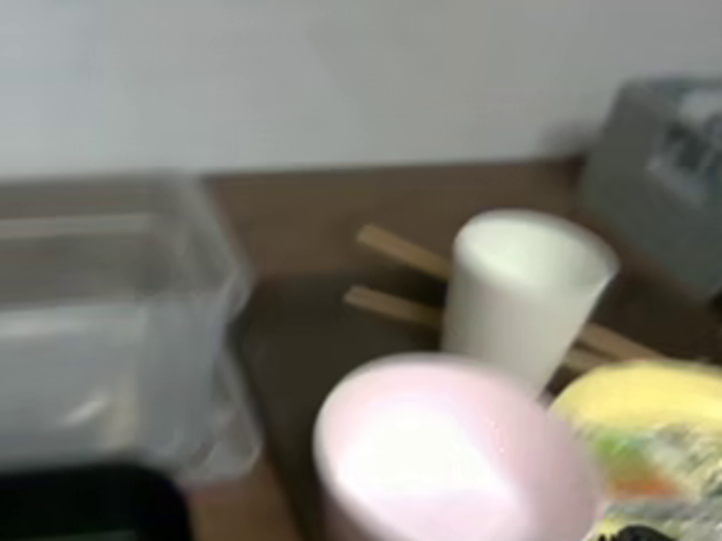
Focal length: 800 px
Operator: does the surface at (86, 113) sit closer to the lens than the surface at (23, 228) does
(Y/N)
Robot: N
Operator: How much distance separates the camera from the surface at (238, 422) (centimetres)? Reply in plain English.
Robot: Depth: 39.2 centimeters.
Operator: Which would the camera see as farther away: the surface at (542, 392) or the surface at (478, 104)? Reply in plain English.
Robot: It would be the surface at (478, 104).
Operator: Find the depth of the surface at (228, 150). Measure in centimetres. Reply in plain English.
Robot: 63.2 centimeters from the camera.
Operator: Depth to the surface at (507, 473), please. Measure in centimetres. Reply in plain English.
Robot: About 38.1 centimeters.
